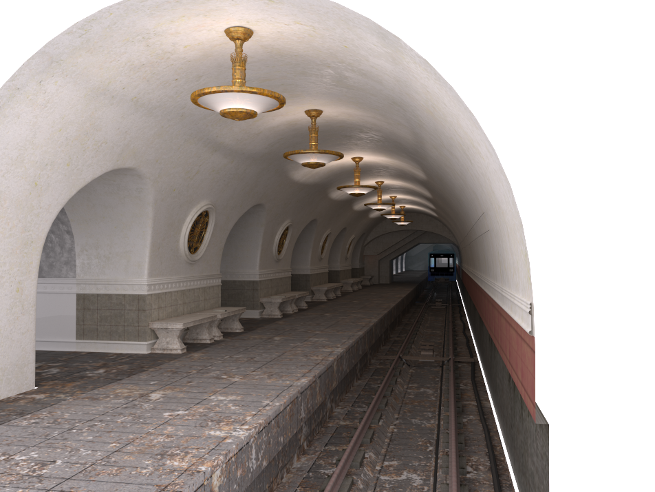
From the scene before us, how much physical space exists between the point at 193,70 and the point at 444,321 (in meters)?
20.2

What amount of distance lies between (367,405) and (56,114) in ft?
22.2

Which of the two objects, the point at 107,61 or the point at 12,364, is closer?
the point at 107,61

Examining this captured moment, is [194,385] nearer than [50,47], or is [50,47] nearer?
[50,47]

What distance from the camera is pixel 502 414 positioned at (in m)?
8.95

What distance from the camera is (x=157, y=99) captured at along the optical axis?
7746mm

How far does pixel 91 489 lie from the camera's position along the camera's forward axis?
422 centimetres

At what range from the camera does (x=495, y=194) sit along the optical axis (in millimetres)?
6104

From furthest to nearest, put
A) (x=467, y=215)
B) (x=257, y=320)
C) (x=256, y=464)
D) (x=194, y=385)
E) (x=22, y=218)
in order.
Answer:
(x=257, y=320)
(x=467, y=215)
(x=194, y=385)
(x=22, y=218)
(x=256, y=464)

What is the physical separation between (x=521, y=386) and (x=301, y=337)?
677 cm

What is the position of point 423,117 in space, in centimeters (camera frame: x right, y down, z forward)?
(119, -159, 756)

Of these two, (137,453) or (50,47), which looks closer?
(137,453)

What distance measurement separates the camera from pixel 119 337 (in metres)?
10.2

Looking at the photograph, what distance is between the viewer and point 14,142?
252 inches

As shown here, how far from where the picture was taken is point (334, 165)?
15.5 m

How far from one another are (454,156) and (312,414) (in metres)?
4.12

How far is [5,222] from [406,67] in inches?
183

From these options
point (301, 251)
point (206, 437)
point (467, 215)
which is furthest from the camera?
point (301, 251)

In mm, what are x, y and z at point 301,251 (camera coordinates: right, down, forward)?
(-925, 185, 21949)

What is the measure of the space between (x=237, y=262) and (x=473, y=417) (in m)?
8.16

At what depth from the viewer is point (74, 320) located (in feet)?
34.1

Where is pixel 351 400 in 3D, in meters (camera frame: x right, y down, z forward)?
(0.43, 2.82, 11.12)

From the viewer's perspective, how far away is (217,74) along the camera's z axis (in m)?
7.77
